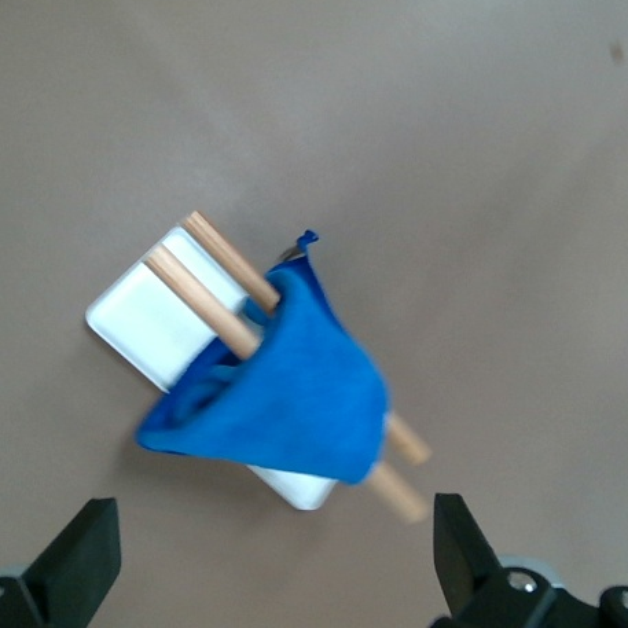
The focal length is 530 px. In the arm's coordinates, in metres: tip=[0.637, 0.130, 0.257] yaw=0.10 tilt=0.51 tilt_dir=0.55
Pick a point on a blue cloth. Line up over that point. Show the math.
Blue cloth: pixel (300, 407)
Spot straight below the gripper: (165, 442)
Offset right in the image: about 0.065 m
Offset up in the image: about 0.022 m
Image right, in the arm's axes = (cos(yaw), sin(yaw)) = (cos(0.10), sin(0.10)) = (0.995, 0.100)
Image up, in the arm's axes = (-sin(yaw), cos(yaw)) = (-0.100, 0.995)
Move = offset right * image right + offset up * image up = 0.065 * (0.995, 0.100) + 0.022 * (-0.100, 0.995) = (0.062, 0.028) m
New position = tip + move = (0.637, 0.130) + (0.062, 0.028) = (0.699, 0.158) m
Length of the move = sqrt(0.062^2 + 0.028^2) = 0.068 m
Lined up to begin with (within 0.02 m)? 0.068 >= 0.02, so no
